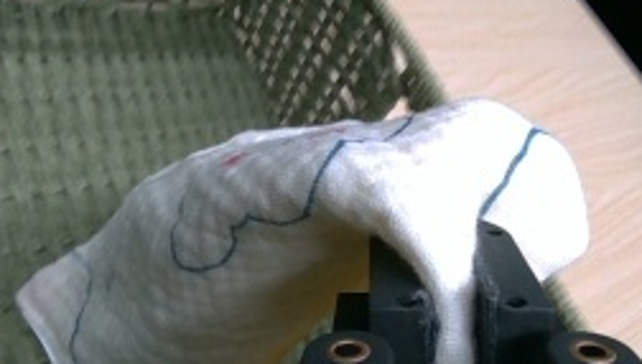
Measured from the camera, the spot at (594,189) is 18 in away.
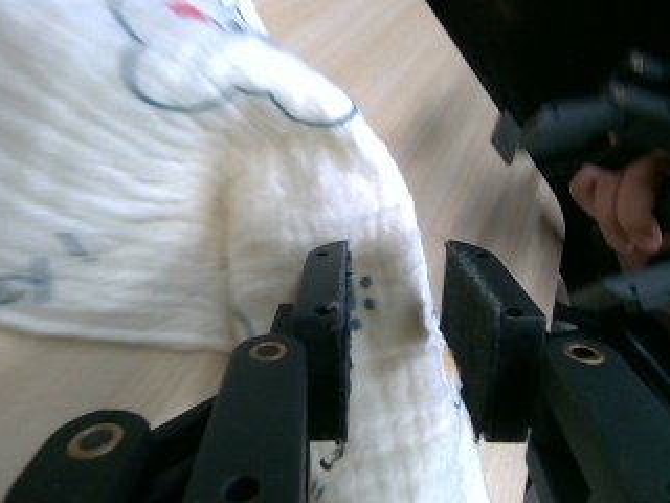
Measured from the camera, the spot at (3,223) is 4 in away.
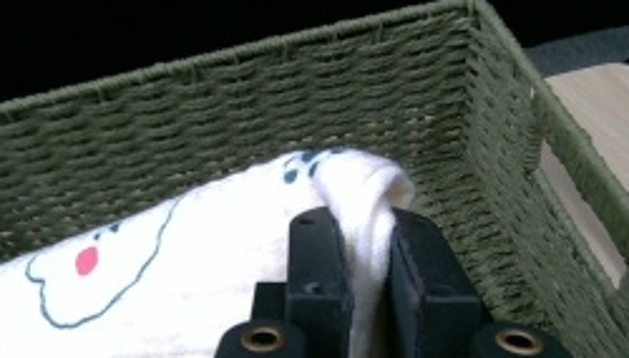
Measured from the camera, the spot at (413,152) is 15 in away.
